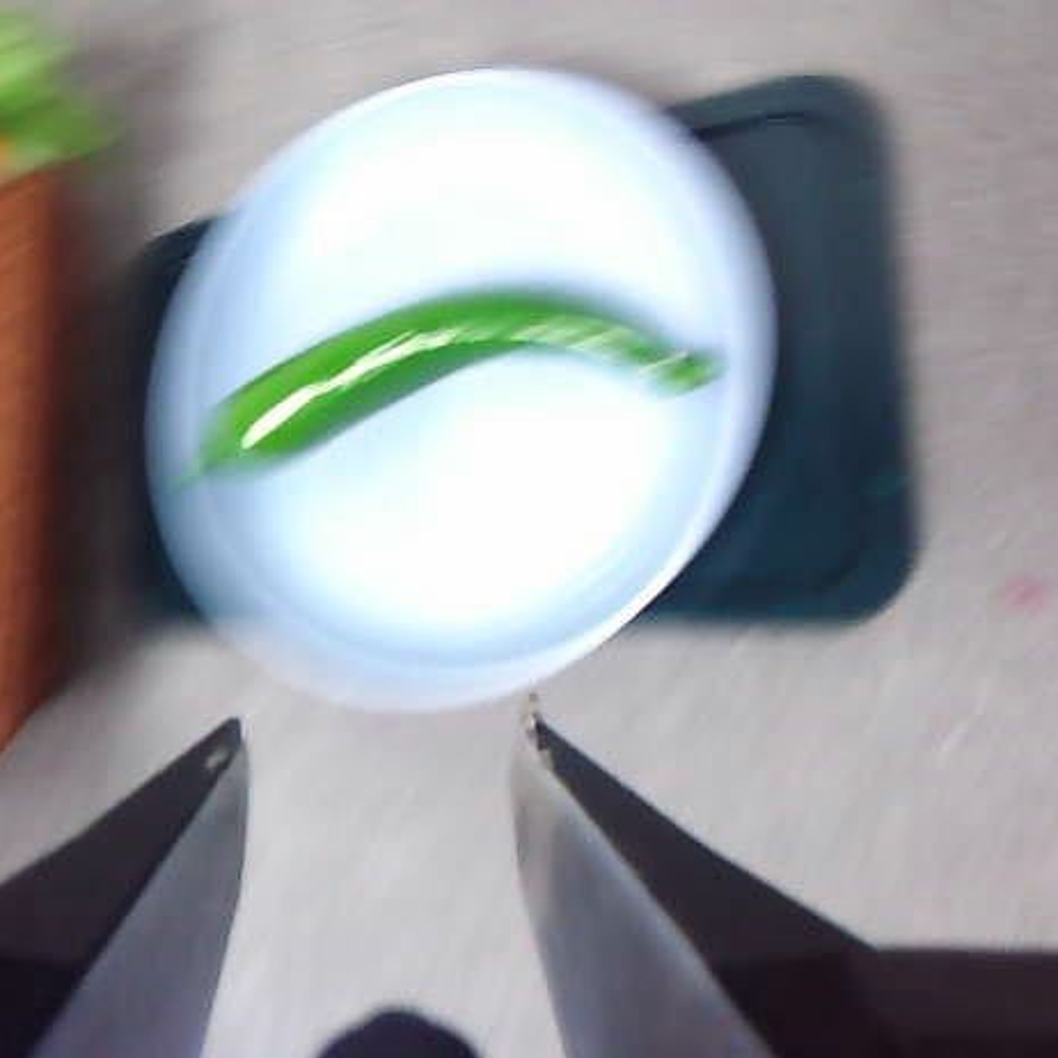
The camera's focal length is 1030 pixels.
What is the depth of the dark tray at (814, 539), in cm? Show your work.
Real size ≈ 15.8 cm
Edges: (778, 617), (805, 75)
Apparent size = √((805 - 778)² + (617 - 75)²) = 543 px
Distance = focal length × real size / apparent size = 1030 × 15.8 / 543 = 30.0 cm
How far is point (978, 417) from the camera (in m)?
0.279
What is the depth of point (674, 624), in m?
0.309
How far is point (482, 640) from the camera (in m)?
0.320
